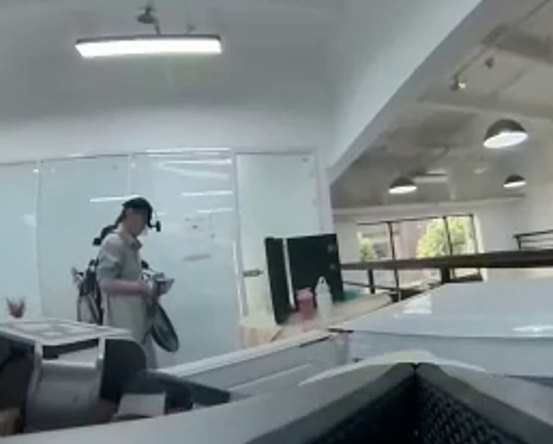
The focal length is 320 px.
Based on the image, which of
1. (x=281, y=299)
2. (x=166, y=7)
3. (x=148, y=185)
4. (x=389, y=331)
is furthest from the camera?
(x=148, y=185)

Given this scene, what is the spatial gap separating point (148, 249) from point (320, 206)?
1930 millimetres

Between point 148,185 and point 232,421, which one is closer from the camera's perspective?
point 232,421

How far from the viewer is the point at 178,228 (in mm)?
3751

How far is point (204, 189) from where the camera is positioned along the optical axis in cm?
378.8

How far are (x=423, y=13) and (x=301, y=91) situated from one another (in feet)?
7.59

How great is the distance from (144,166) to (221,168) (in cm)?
84.8

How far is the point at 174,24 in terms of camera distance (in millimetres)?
3351

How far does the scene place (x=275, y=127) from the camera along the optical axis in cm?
381.5

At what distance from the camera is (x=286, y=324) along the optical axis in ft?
5.96

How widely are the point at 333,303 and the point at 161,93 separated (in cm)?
310.9

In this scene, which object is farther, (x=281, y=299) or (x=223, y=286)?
(x=223, y=286)

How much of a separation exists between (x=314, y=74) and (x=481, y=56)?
2.08 metres

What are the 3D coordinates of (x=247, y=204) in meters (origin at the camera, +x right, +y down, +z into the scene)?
(-0.323, -0.188, 3.800)

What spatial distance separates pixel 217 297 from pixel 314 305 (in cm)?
203.3

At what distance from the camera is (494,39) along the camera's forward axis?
2748 mm

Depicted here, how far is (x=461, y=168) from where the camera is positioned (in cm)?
440.1

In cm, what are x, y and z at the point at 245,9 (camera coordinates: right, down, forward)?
(-46.1, -211.3, 310.4)

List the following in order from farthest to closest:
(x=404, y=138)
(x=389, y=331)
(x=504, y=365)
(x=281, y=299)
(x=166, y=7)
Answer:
(x=404, y=138) > (x=166, y=7) > (x=281, y=299) > (x=389, y=331) > (x=504, y=365)

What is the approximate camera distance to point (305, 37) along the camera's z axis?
3.48m

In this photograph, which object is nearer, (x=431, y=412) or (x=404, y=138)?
(x=431, y=412)

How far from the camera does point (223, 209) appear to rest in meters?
3.78

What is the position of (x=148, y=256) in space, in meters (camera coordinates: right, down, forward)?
(-1.373, 0.364, 3.712)
